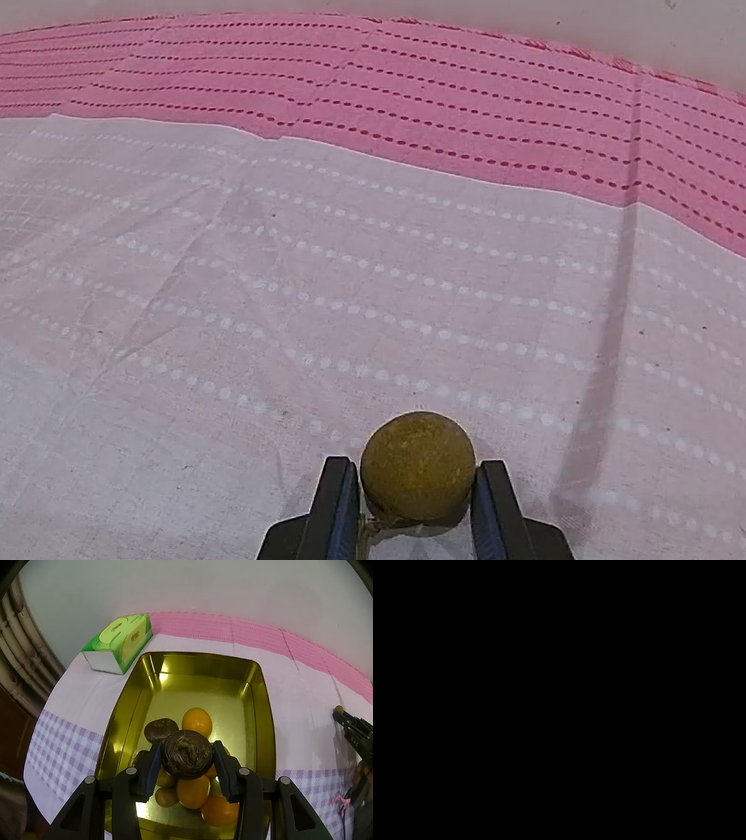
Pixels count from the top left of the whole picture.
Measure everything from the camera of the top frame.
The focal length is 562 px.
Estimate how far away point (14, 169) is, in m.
0.220
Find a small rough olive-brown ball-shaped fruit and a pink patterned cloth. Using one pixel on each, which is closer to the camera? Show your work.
Small rough olive-brown ball-shaped fruit: pixel (416, 470), depth ≈ 11.2 cm
Pink patterned cloth: pixel (506, 301), depth ≈ 16.5 cm
Compare the depths: 11.2 < 16.5
Answer: small rough olive-brown ball-shaped fruit
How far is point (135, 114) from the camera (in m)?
0.243
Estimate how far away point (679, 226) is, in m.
0.188
